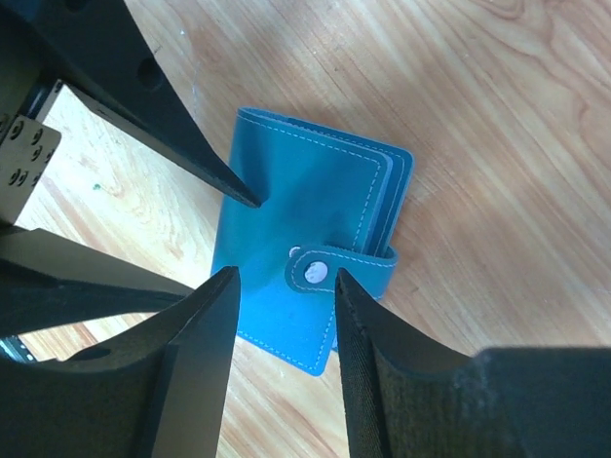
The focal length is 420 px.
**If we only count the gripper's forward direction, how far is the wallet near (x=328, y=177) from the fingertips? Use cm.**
About 3.9 cm.

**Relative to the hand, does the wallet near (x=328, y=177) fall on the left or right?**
Right, that's it.

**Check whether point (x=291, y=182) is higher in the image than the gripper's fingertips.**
Yes.

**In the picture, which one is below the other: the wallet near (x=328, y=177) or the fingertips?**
In the picture, the fingertips are below the wallet near (x=328, y=177).

